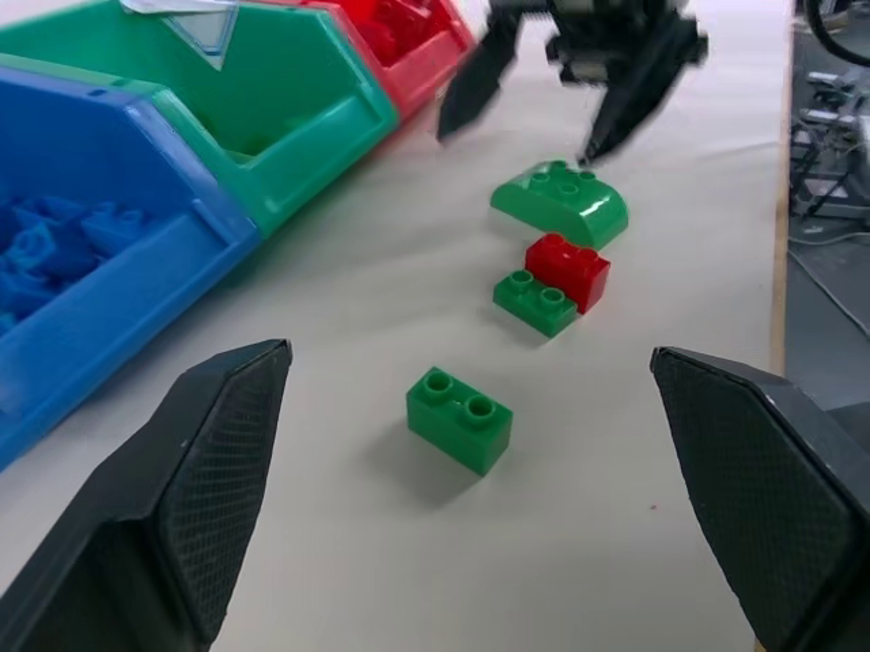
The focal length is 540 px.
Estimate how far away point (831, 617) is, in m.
0.06
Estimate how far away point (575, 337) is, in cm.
21.9
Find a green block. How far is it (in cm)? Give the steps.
Position in the image: (451, 414)
Edges: (410, 391), (505, 448)
Span in the image = sqrt((505 - 410)^2 + (448 - 391)^2) = 111 px
Actual span: about 3.6 cm
Depth = focal length * actual span / span in the image = 540 * 3.6 / 111 = 17.5 cm
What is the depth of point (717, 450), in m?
0.08
